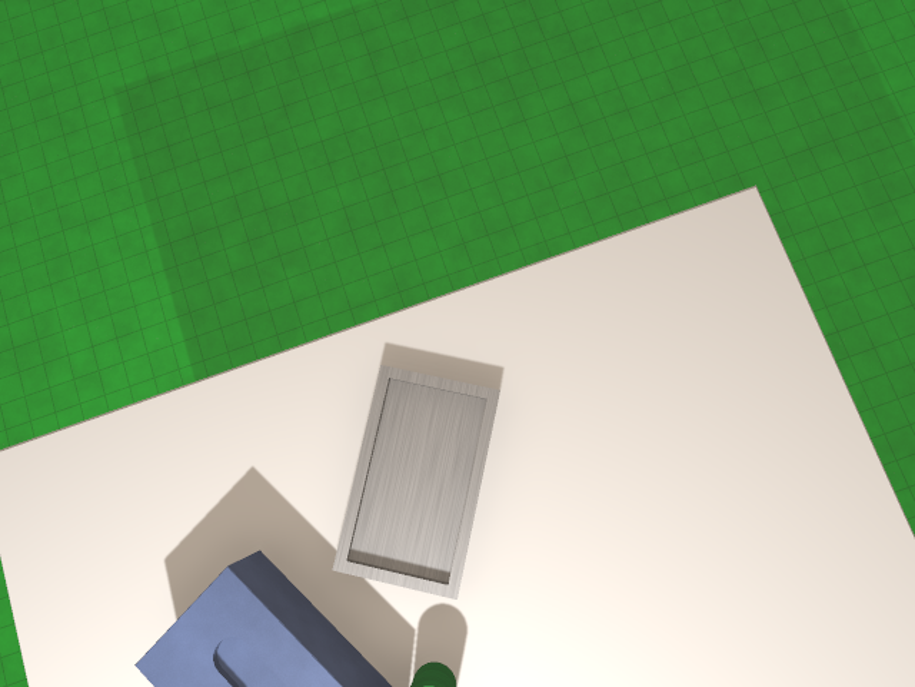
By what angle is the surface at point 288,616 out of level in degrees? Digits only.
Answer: 90
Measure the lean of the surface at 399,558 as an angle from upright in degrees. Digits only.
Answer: 90
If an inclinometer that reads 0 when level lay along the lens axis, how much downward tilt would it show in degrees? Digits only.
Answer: 81
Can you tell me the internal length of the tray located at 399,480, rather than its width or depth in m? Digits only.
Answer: 0.132
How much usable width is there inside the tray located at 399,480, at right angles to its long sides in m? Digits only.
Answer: 0.074
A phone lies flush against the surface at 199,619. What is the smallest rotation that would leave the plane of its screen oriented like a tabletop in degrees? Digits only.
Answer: 0
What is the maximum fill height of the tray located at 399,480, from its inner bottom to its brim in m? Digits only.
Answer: 0.008
